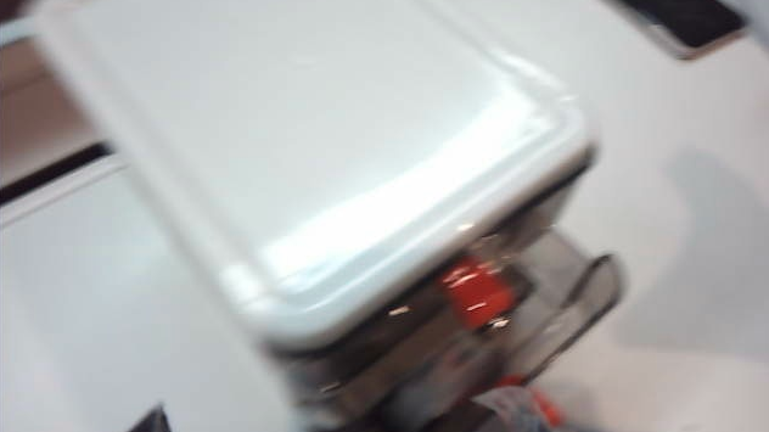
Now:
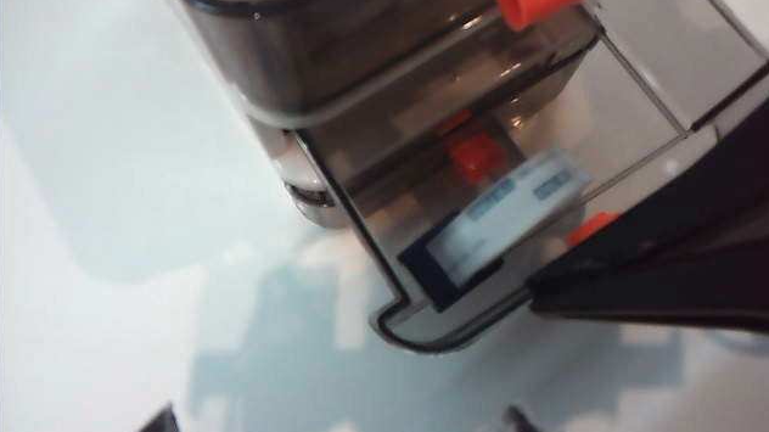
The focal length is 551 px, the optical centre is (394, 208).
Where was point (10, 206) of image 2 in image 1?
[46, 415]
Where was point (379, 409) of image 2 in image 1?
out of view
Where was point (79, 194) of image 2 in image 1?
[108, 407]
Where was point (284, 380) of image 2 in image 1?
out of view
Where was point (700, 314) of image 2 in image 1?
on the gripper
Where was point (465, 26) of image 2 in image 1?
[432, 317]
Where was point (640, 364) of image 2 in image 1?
out of view
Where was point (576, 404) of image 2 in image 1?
out of view
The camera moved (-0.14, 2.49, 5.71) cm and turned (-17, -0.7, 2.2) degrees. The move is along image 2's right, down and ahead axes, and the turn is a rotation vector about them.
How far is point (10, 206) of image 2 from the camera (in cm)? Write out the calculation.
Match in image 1: (46, 415)
Lens distortion: small
Without the rotation = (46, 415) rotated by (17, 0.7, -2.2) degrees = (82, 254)
Parallax in x = 82 − 10 = 72 px
Pixels from centre = 82 − 394 = -312 px
Depth = (focal length × move right − pixels from centre × move ahead) ÷ parallax = (551 × (-0.14) − (-312) × 5.71) ÷ 72 = (-77.14 − (-1781.52)) ÷ 72 = 1704.38 ÷ 72 = 23.7 cm
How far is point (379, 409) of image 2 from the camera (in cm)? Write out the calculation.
Match in image 1: out of view, so can't triangulate
Depth by eye ≈ 21.3 cm
